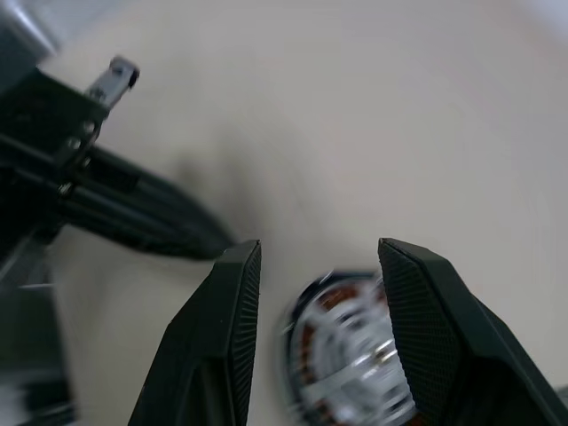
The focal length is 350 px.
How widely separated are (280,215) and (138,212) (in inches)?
3.75

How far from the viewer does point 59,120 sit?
12.6 cm

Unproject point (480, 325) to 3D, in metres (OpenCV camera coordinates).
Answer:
(0.036, 0.020, 0.063)

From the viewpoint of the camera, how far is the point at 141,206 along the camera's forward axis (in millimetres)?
142

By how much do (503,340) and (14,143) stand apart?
0.147m

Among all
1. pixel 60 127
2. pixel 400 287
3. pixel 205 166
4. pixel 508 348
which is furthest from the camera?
pixel 205 166

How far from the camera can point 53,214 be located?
0.132 m

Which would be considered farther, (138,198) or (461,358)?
(138,198)

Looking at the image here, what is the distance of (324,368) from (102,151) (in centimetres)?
13.7

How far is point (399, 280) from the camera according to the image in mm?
86

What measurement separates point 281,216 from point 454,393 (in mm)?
161

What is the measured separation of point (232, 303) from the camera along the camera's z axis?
6.9cm

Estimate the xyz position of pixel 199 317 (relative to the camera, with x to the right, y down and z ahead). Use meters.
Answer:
(-0.016, 0.019, 0.067)

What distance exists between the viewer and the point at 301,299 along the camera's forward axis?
0.604 ft

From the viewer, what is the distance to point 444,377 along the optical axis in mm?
65

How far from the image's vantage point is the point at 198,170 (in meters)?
0.218

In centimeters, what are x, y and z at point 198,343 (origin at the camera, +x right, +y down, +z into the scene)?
(-1.5, 2.2, 6.2)

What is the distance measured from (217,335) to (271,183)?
17.2 cm

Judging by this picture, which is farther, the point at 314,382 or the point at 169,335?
the point at 314,382

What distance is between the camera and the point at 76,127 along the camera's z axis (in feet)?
0.418

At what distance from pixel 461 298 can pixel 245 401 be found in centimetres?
4.8

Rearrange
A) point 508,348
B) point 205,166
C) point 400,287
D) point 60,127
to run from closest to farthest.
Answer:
point 508,348, point 400,287, point 60,127, point 205,166

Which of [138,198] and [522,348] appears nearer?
[522,348]
